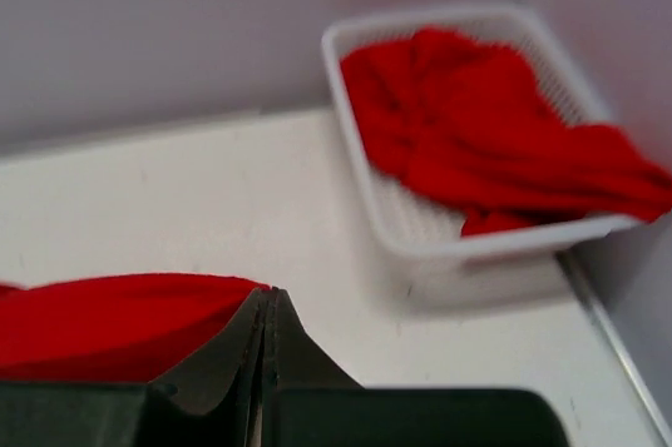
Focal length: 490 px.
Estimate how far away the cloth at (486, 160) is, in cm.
54.5
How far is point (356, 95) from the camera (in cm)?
58.2
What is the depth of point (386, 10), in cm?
60.2
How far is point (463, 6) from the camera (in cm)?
61.2
